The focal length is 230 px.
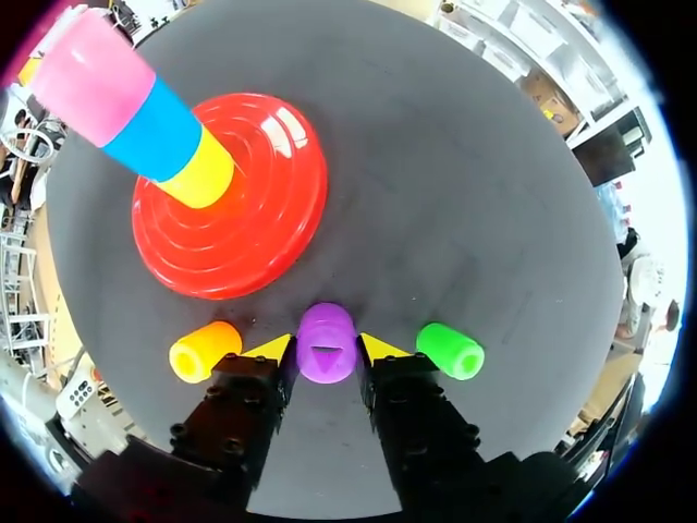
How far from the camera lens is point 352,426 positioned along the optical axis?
0.148 meters

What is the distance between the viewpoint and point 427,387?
70 mm

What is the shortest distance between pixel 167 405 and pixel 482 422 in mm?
316

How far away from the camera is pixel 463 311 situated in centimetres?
15.8

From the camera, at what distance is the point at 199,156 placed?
0.099 meters

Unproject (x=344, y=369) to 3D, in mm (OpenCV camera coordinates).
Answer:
(5, 51, 94)

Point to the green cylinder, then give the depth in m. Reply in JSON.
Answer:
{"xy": [452, 349], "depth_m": 0.111}

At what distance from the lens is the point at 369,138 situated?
0.551 ft

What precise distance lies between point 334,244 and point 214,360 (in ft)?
0.362

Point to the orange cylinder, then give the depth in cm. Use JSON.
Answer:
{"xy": [205, 349], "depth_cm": 11.0}

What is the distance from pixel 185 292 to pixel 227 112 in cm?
14.1

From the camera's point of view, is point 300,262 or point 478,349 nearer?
point 478,349

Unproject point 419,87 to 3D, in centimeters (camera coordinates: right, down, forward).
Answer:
(8.5, -16.7, 17.5)

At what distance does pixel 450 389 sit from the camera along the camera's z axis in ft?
0.499

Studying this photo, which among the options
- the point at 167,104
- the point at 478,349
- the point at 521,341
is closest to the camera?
the point at 167,104

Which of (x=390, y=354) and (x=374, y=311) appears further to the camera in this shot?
(x=374, y=311)

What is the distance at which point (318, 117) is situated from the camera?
0.169 meters

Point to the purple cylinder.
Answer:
(325, 341)

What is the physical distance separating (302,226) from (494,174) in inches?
7.16

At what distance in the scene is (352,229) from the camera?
16.2 cm
